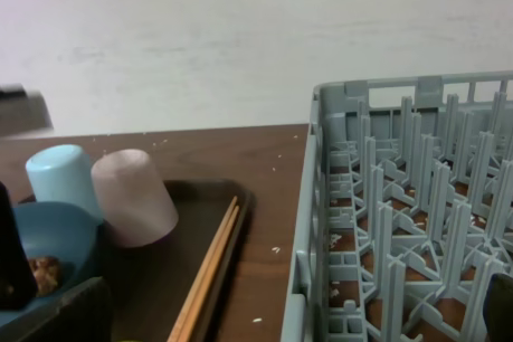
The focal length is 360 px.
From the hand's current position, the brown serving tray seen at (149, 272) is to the left.
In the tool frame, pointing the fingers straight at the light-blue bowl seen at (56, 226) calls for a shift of 25 cm left and 13 cm down.
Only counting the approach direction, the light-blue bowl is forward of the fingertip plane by 24 cm.
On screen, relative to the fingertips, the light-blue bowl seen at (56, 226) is higher.
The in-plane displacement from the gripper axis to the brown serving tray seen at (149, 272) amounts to 14 cm left and 15 cm down.
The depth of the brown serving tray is 34 cm.
